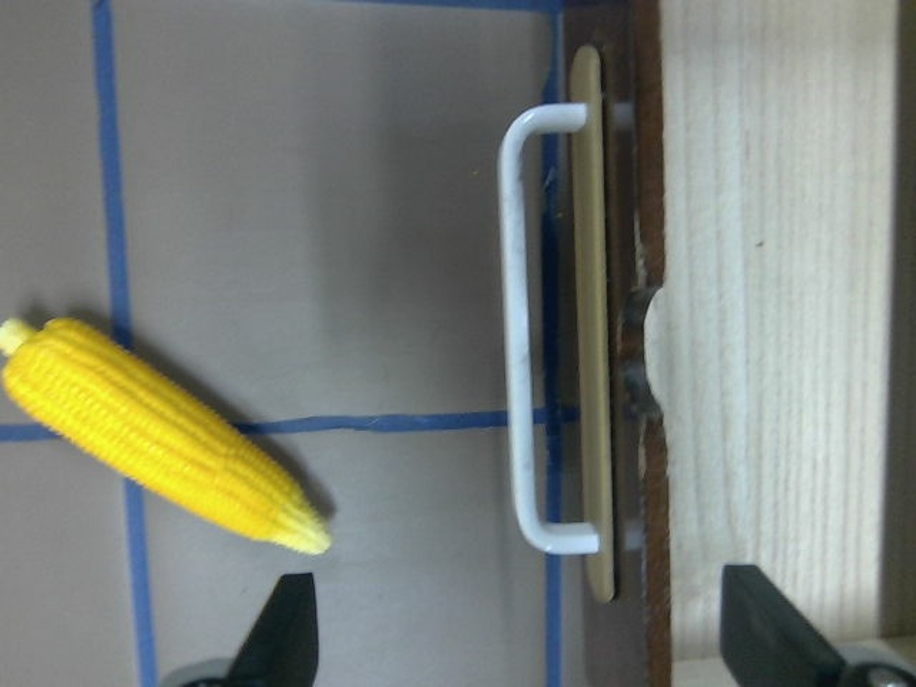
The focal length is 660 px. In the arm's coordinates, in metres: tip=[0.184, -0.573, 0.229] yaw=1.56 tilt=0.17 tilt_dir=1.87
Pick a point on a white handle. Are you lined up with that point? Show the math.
White handle: at (570, 537)
Where the gripper would land: (421, 419)
Offset right in the picture ≈ 0.041 m
Offset up in the picture ≈ -0.022 m
Picture right, in the arm's axes = (cos(yaw), sin(yaw)) = (cos(1.56), sin(1.56)) = (0.011, 1.000)
Picture up, in the arm's axes = (-sin(yaw), cos(yaw)) = (-1.000, 0.011)
Move = offset right × picture right + offset up × picture up = 0.041 × (0.011, 1.000) + (-0.022) × (-1.000, 0.011) = (0.022, 0.041) m
Goal = tip + move = (0.184, -0.573) + (0.022, 0.041) = (0.206, -0.532) m
Distance to move = √(0.022² + 0.041²) = 0.047 m
Lined up (within 0.02 m)? 0.047 ≥ 0.02, so no
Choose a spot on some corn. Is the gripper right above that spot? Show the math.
Corn: at (72, 378)
Where the gripper would land: (421, 419)
Offset right in the picture ≈ -0.173 m
Offset up in the picture ≈ 0.036 m
Picture right, in the arm's axes = (cos(yaw), sin(yaw)) = (cos(1.56), sin(1.56)) = (0.011, 1.000)
Picture up, in the arm's axes = (-sin(yaw), cos(yaw)) = (-1.000, 0.011)
Move = offset right × picture right + offset up × picture up = -0.173 × (0.011, 1.000) + 0.036 × (-1.000, 0.011) = (-0.038, -0.173) m
Goal = tip + move = (0.184, -0.573) + (-0.038, -0.173) = (0.146, -0.746) m
Distance to move = √((-0.038)² + (-0.173)²) = 0.177 m
Lined up (within 0.02 m)? 0.177 ≥ 0.02, so no
